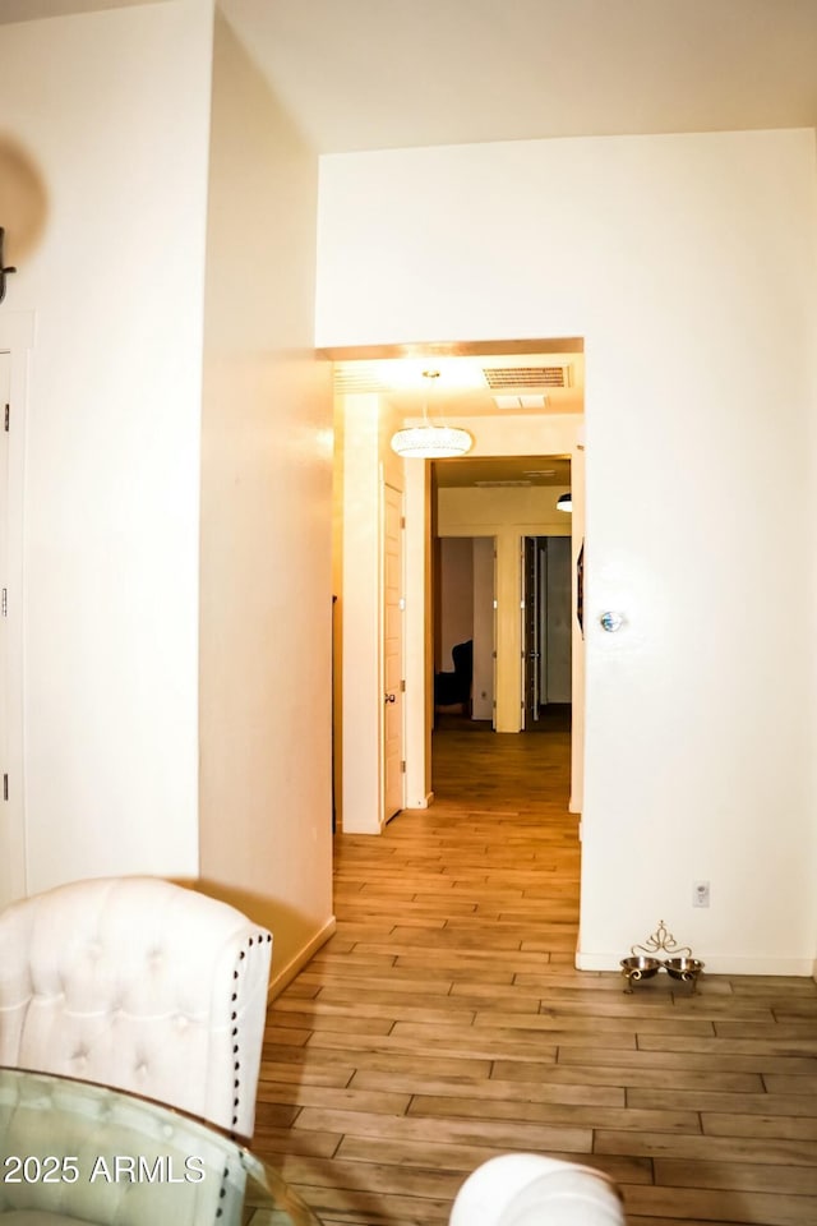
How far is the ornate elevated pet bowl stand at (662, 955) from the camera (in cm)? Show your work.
Edges: (620, 964), (704, 964)
True size ~ 31.9 cm
Size in the image = 704 - 620 = 84 px
Focal length ~ 1050 px
Distance from the camera = focal length * true size / size in the image = 1050 * 31.9 / 84 = 398.8 cm
